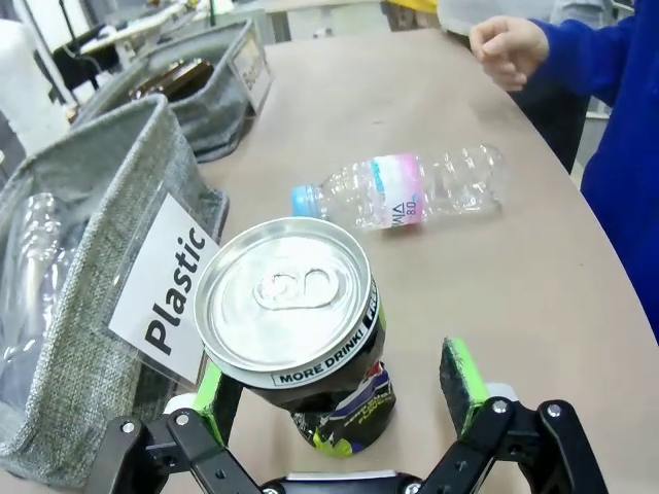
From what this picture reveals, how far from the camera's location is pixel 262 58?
0.514 metres

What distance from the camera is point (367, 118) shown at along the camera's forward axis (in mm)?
419

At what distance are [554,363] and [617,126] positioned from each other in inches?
9.96

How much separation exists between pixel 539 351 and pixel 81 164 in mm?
437

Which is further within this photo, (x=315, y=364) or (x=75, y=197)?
(x=75, y=197)

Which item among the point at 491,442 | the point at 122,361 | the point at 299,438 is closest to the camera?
the point at 491,442

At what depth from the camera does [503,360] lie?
21.4 cm

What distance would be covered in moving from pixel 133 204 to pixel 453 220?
24.0 cm

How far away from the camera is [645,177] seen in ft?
0.772

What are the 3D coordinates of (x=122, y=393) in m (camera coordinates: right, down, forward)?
(-0.110, 0.074, 0.168)

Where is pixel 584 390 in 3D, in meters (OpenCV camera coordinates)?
(0.163, 0.087, 0.189)

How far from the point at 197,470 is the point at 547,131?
72.5 cm

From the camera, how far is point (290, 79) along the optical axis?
52.5cm

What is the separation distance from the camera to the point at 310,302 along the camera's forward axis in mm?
107

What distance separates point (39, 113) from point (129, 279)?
0.596 meters

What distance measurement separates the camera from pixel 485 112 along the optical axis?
40.9 cm

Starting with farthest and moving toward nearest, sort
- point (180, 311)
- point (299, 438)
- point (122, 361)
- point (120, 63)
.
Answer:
point (120, 63)
point (180, 311)
point (299, 438)
point (122, 361)

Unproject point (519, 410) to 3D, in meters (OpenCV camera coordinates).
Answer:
(0.055, 0.045, 0.092)

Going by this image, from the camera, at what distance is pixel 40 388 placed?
0.118 meters

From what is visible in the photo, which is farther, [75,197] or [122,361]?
[75,197]

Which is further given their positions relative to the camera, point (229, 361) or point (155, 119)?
point (155, 119)

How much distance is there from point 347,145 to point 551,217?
217 millimetres

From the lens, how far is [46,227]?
25.6 centimetres
